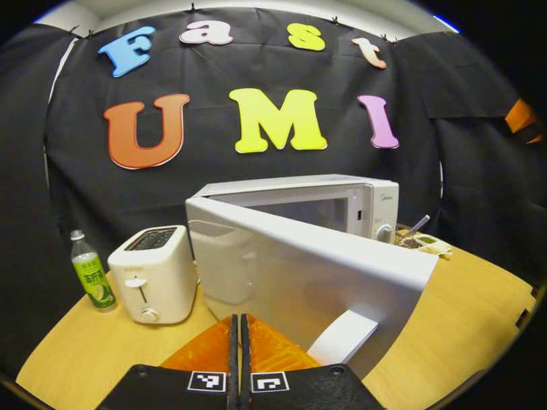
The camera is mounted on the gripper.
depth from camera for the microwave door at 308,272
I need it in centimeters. approx. 13.2 centimeters
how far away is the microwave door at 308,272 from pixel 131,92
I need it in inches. approx. 32.2 inches
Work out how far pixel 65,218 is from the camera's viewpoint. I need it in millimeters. approx. 463 millimeters
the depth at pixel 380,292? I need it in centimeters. approx. 9.3 centimeters
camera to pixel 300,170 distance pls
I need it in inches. approx. 29.1 inches
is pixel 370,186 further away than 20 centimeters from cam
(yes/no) yes
